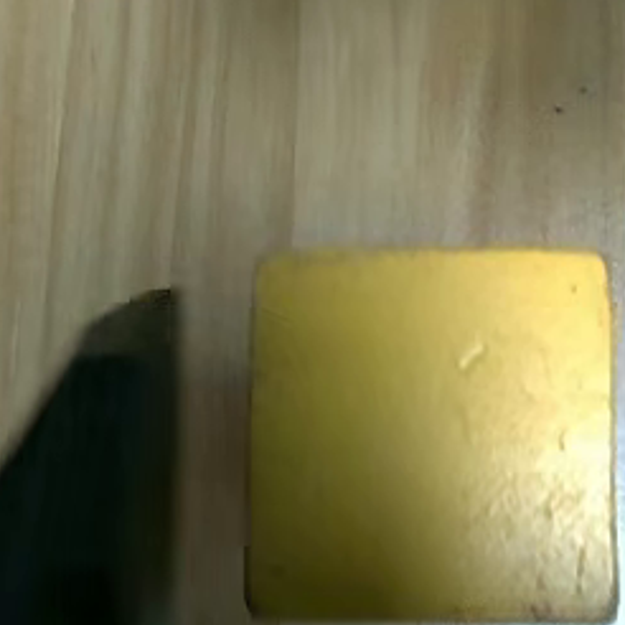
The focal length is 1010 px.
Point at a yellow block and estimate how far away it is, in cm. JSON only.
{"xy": [430, 387], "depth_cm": 10.8}
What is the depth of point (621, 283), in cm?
22.7
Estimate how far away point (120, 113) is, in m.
0.25
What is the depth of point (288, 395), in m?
0.11
